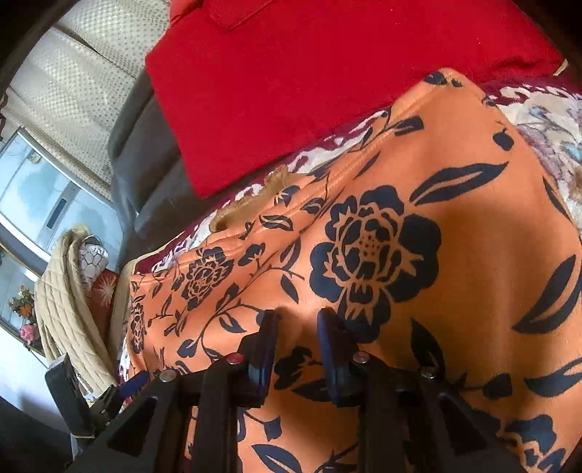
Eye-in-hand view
What's the depth of the spot at (418,265) in this frame? (in m) -> 0.083m
Compute the depth of the spot at (316,145) in camera coordinates. (in m) -> 0.267m
Let me know the depth of the spot at (412,369). (in m) -> 0.079m
The spot at (465,307) is how far from the camera? (in m) -> 0.064m
Which one's nearer, the spot at (331,290) or the spot at (183,283)? -> the spot at (331,290)
Let me check the distance from the spot at (224,249) to the spot at (465,307). (in m) -> 0.210m
